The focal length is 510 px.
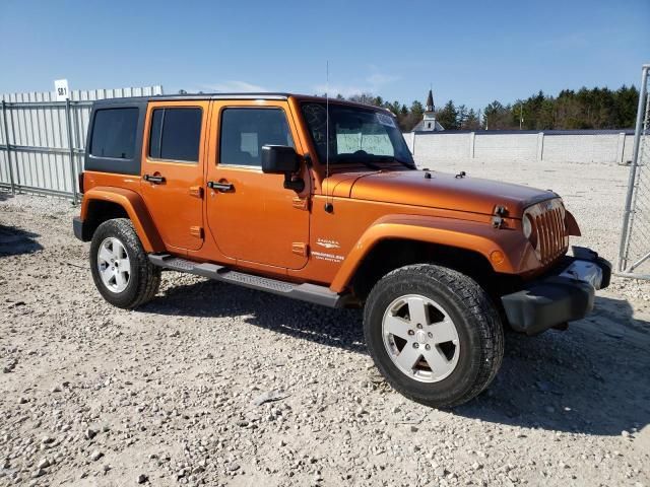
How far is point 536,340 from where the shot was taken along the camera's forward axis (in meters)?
4.32

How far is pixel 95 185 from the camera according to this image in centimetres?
523

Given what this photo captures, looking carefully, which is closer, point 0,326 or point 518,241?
point 518,241

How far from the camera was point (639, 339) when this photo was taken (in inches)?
171

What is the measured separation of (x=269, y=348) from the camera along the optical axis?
4141 millimetres

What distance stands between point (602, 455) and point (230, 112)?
11.5 ft

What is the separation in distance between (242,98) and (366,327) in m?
2.09

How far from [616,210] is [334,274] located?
10067 millimetres

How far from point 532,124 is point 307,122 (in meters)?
83.6

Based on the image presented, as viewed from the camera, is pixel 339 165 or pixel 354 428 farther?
pixel 339 165

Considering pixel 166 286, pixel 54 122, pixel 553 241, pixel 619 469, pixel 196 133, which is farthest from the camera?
pixel 54 122

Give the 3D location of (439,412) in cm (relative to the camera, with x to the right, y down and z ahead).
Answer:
(73, 108, 322)

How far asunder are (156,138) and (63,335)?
1926 millimetres

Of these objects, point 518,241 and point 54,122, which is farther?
point 54,122

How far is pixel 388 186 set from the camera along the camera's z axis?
3.42 metres

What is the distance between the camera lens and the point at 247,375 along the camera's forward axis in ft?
12.1

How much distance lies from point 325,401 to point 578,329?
258cm

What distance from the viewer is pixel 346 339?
4344 mm

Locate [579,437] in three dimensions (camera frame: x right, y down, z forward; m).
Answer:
(1.49, 1.14, 2.96)

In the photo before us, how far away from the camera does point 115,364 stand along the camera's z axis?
12.6ft

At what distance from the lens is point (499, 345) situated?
118 inches

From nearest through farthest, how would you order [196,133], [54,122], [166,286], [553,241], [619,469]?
[619,469] < [553,241] < [196,133] < [166,286] < [54,122]

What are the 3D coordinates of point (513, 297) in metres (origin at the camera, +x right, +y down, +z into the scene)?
(1.09, 0.32, 2.94)
